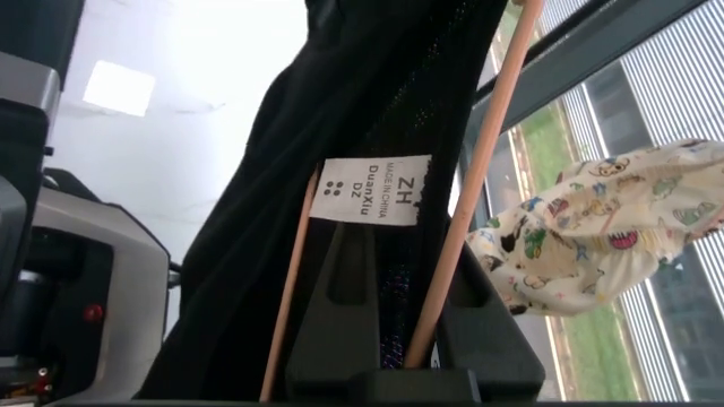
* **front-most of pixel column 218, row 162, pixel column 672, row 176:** pixel column 672, row 176
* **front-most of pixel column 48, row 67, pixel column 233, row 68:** pixel column 48, row 67
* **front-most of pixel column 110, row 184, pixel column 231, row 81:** pixel column 110, row 184
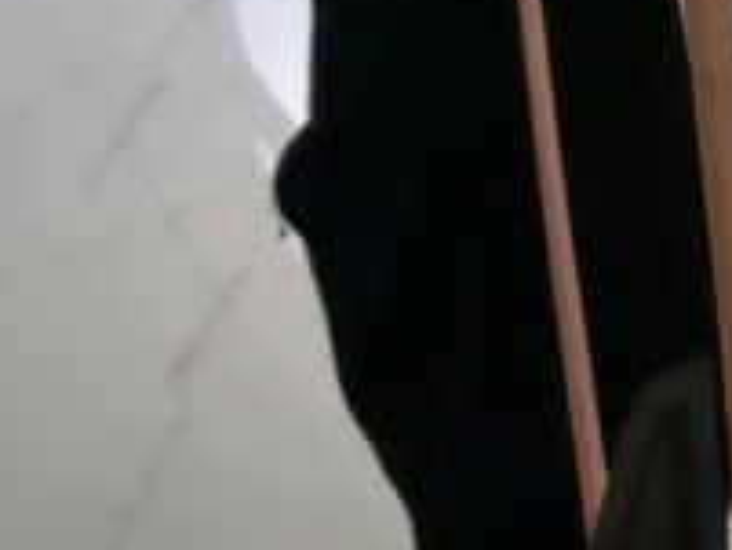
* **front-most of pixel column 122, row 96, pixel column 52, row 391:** pixel column 52, row 391
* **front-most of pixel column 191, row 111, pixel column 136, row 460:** pixel column 136, row 460
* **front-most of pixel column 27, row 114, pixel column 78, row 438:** pixel column 78, row 438
